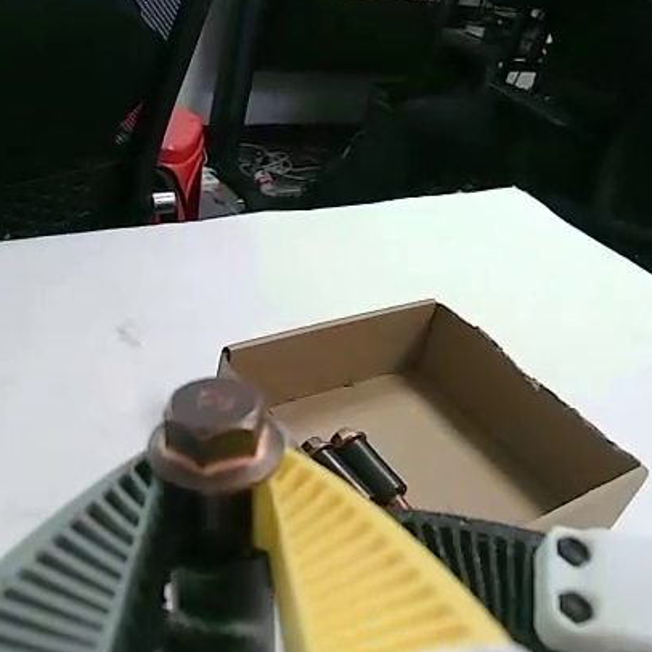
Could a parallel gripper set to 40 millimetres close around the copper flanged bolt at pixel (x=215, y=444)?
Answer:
yep
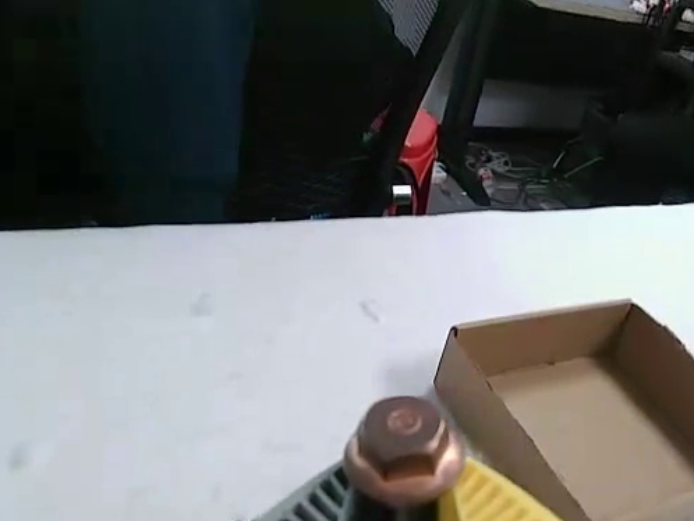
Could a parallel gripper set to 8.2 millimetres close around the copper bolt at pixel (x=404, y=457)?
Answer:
nope
